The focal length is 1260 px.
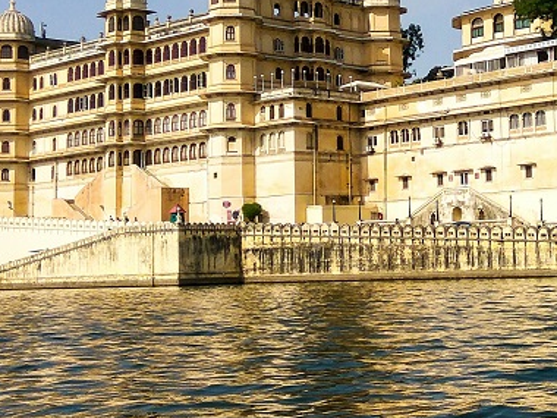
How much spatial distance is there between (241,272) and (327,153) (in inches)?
613

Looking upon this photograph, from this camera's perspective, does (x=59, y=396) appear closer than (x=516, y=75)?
Yes

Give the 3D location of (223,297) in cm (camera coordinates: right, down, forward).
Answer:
(-206, 331, 4822)

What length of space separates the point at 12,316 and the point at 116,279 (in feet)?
59.4

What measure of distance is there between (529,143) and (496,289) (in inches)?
801

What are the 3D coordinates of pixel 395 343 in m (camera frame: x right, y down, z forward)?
(2.47, 2.85, 26.82)

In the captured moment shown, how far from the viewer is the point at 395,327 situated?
101 feet

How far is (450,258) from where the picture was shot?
5720 centimetres

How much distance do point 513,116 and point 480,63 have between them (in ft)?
23.2

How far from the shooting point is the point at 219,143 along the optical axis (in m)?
74.5

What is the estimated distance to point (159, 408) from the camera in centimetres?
1862

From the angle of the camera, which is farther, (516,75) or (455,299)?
(516,75)

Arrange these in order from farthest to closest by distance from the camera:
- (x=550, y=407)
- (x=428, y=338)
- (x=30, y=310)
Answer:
1. (x=30, y=310)
2. (x=428, y=338)
3. (x=550, y=407)

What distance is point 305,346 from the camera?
26.9 m

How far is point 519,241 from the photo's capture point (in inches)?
2212

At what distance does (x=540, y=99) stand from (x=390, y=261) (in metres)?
13.9

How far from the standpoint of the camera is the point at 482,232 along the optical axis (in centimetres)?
5717

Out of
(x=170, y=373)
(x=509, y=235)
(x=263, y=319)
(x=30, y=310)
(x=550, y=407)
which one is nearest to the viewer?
(x=550, y=407)

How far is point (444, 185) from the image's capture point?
70.6 m

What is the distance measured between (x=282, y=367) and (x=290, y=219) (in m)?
48.0

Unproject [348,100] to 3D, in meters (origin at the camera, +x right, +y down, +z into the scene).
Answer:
(4.18, -6.51, 75.45)

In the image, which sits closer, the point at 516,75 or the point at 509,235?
the point at 509,235

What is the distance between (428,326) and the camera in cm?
3103
